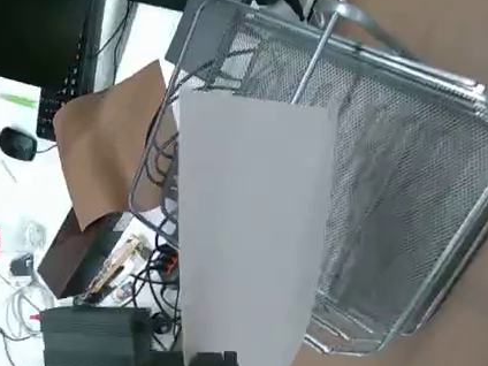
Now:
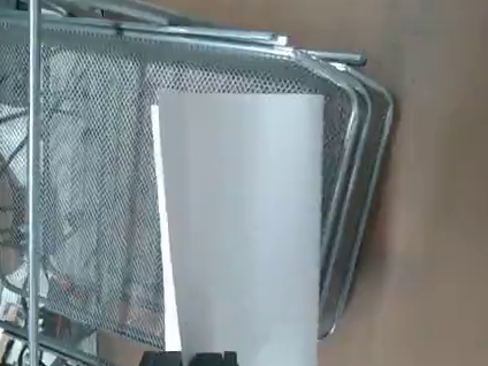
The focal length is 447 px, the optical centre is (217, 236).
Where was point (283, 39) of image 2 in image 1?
[481, 88]
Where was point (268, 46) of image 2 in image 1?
[468, 90]
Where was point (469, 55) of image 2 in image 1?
out of view
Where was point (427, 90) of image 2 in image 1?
out of view
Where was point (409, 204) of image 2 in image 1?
out of view
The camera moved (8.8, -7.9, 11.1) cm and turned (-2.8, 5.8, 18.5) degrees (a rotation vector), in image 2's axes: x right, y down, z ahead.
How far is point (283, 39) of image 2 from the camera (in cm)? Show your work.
Match in image 1: (481, 88)
Lens distortion: small
With the camera's turn undone = (481, 88) rotated by (2.8, -5.8, -18.5) degrees = (368, 4)
Shift in x = 368 − 283 = 85 px
Pixels from centre = 368 − 217 = 151 px
Depth = (focal length × move right − pixels from centre × move ahead) / shift = (447 × 8.8 − 151 × 11.1) / 85 = (3933.6 − 1676.1) / 85 = 2257.5 / 85 = 26.6 cm
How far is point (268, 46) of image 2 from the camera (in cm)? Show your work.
Match in image 1: (468, 90)
Lens distortion: small
With the camera's turn undone = (468, 90) rotated by (2.8, -5.8, -18.5) degrees = (357, 9)
Shift in x = 357 − 268 = 89 px
Pixels from centre = 357 − 217 = 140 px
Depth = (focal length × move right − pixels from centre × move ahead) / shift = (447 × 8.8 − 140 × 11.1) / 89 = (3933.6 − 1554) / 89 = 2379.6 / 89 = 26.7 cm
